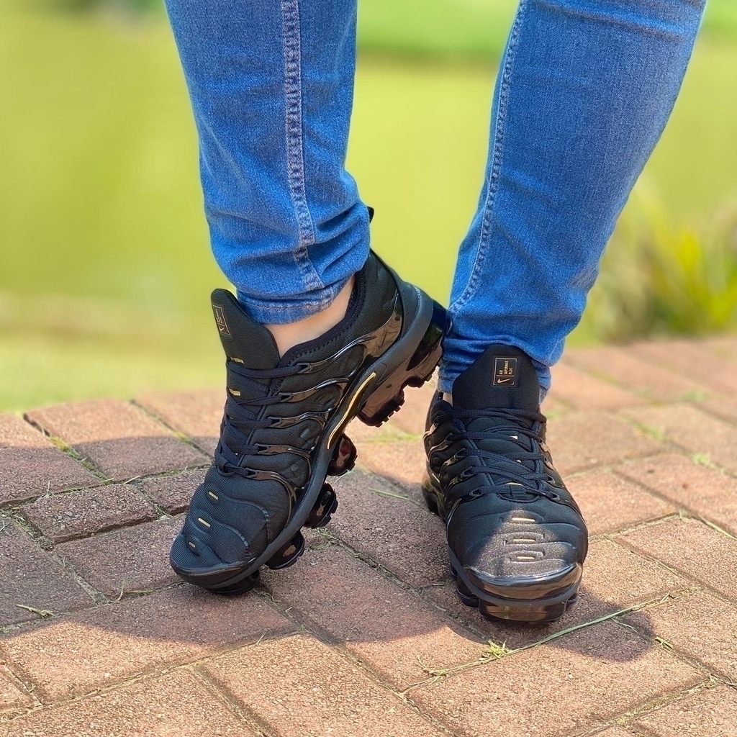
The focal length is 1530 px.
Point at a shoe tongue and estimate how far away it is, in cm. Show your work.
Location: (498, 381)
Edges: (453, 389), (536, 376)
Span in the image = sqrt((536 - 453)**2 + (389 - 376)**2) = 84 px
Real span ~ 6.4 cm
Depth = focal length * real span / span in the image = 1530 * 6.4 / 84 = 116.6 cm
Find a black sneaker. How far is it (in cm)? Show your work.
Location: (300, 424)
Edges: (191, 581), (400, 280)
Span in the image = sqrt((400 - 191)**2 + (581 - 280)**2) = 366 px
Real span ~ 26.0 cm
Depth = focal length * real span / span in the image = 1530 * 26.0 / 366 = 108.7 cm
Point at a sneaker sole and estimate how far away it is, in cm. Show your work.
Location: (338, 448)
Edges: (232, 594), (442, 309)
Span in the image = sqrt((442 - 232)**2 + (594 - 309)**2) = 354 px
Real span ~ 26.2 cm
Depth = focal length * real span / span in the image = 1530 * 26.2 / 354 = 113.2 cm
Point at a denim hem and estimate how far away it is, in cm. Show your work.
Location: (289, 306)
Edges: (247, 313), (347, 282)
Span in the image = sqrt((347 - 247)**2 + (313 - 282)**2) = 105 px
Real span ~ 7.4 cm
Depth = focal length * real span / span in the image = 1530 * 7.4 / 105 = 107.8 cm
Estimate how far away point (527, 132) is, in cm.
111.3
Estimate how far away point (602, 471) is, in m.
1.337
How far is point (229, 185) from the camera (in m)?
1.041
